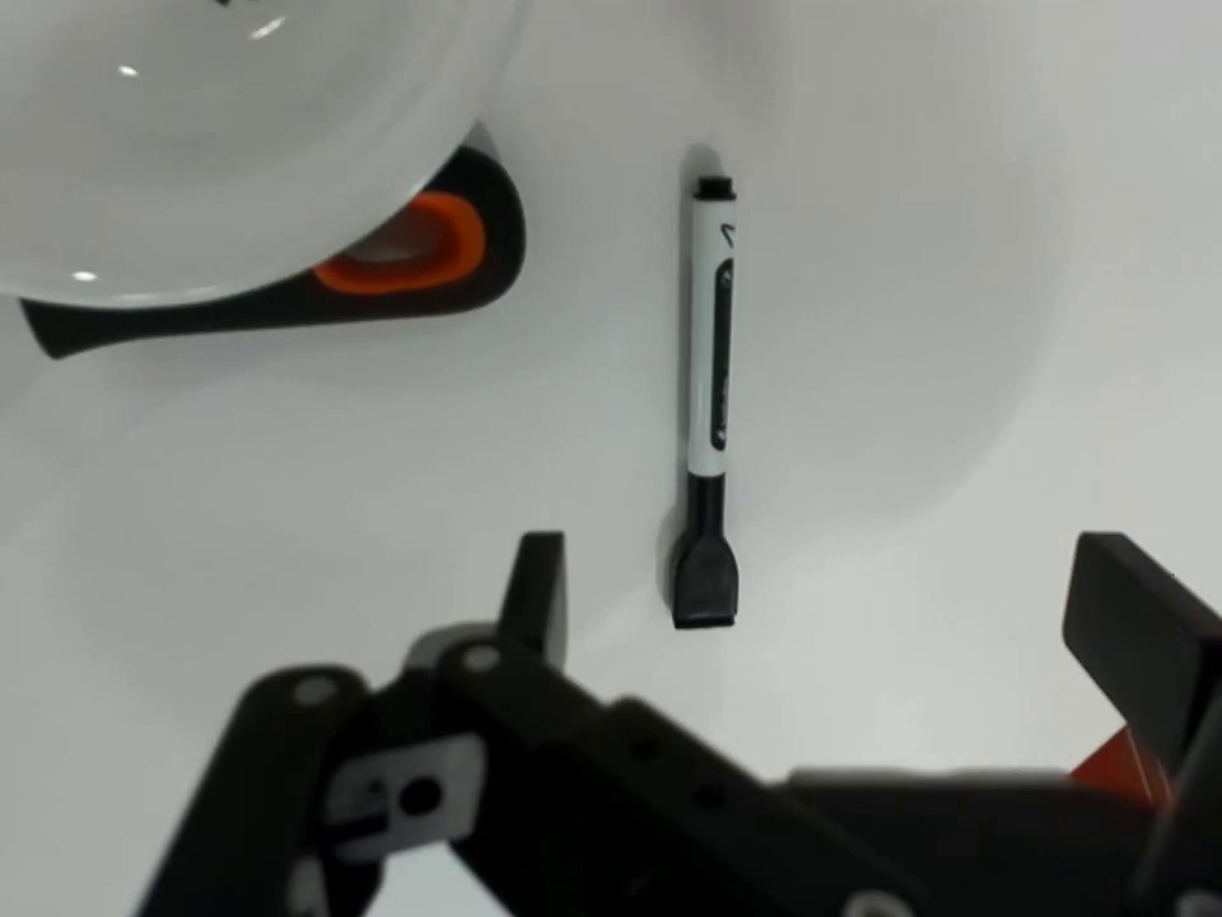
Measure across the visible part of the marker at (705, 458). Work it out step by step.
True size: about 12.6 cm
Opposite edges: (705, 178), (705, 627)
Apparent size = 627 - 178 = 449 px
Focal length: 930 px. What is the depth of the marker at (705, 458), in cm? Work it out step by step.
Depth = focal length * true size / apparent size = 930 * 12.6 / 449 = 26.1 cm
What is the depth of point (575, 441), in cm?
25.5
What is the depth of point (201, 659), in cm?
26.8
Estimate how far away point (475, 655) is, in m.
0.114
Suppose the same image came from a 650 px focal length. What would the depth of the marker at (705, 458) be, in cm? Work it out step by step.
Depth = focal length * true size / apparent size = 650 * 12.6 / 449 = 18.2 cm
